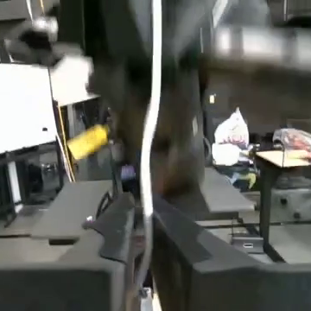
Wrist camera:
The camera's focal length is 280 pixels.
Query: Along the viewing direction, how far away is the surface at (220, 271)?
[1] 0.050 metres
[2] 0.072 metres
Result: [1]
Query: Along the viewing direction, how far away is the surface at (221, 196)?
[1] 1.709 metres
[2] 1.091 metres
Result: [2]
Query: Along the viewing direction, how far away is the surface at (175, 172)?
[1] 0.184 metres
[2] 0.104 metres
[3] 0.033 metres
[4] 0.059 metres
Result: [1]
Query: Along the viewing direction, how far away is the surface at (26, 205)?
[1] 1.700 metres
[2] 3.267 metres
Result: [2]
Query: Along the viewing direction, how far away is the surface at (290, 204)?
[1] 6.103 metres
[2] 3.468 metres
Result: [2]
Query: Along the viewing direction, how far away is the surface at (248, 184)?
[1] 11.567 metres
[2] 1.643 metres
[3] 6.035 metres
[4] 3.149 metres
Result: [4]
